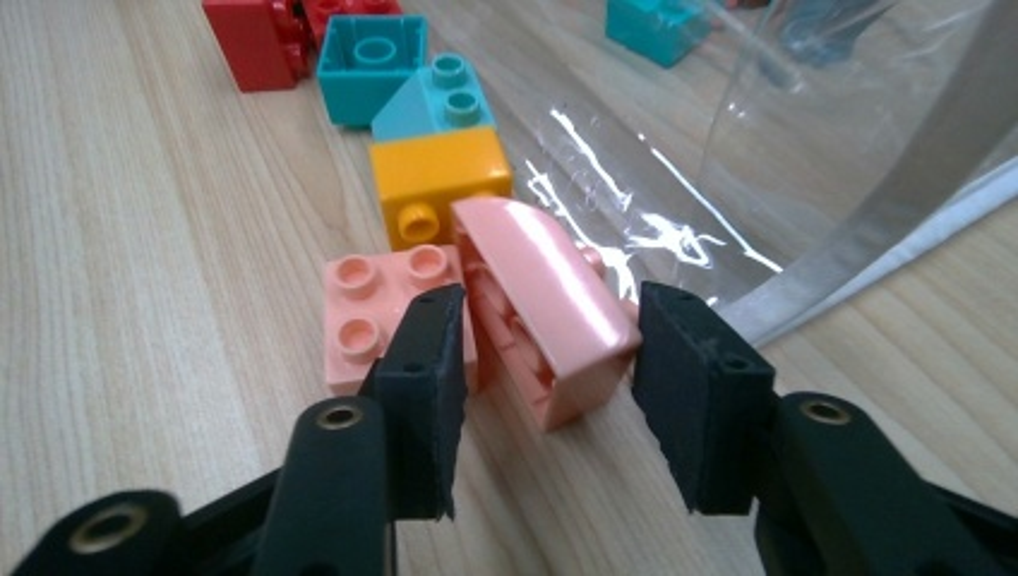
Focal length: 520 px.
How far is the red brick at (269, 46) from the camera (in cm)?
17.1
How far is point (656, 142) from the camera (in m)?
0.177
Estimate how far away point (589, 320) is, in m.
0.088
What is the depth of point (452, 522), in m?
0.112
